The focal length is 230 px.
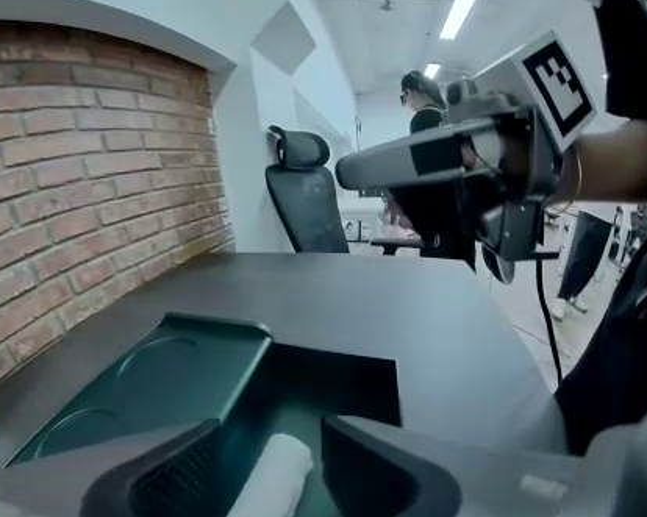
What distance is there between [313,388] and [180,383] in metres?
0.13

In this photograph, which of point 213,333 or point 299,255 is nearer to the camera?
point 213,333

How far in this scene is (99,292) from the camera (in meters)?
0.37

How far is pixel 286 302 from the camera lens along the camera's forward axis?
1.339ft

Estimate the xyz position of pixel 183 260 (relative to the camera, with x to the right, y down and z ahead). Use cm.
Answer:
(-42.9, -0.6, 64.9)

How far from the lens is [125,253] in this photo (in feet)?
1.47

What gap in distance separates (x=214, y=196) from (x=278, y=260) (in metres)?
0.41

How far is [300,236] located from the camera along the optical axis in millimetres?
795

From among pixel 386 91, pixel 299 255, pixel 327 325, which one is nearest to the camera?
pixel 327 325

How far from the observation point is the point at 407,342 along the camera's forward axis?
1.005ft

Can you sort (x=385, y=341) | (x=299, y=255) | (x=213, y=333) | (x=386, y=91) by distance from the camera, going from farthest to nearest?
1. (x=386, y=91)
2. (x=299, y=255)
3. (x=385, y=341)
4. (x=213, y=333)

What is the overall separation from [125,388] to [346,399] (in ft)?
0.69

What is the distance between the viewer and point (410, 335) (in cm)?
32.1

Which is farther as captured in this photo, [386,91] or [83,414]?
[386,91]

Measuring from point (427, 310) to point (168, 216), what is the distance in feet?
2.23

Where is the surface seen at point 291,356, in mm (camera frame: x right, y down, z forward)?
(-28, 94, 210)

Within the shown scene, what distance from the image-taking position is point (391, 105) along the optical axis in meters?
4.25

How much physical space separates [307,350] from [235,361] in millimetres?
67

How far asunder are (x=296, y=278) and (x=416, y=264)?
29.4cm

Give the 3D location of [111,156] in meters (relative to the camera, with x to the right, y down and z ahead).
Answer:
(-0.473, -0.266, 0.405)

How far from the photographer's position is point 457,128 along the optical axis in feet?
0.45

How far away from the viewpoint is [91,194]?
0.36 metres

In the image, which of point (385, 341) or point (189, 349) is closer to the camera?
point (189, 349)
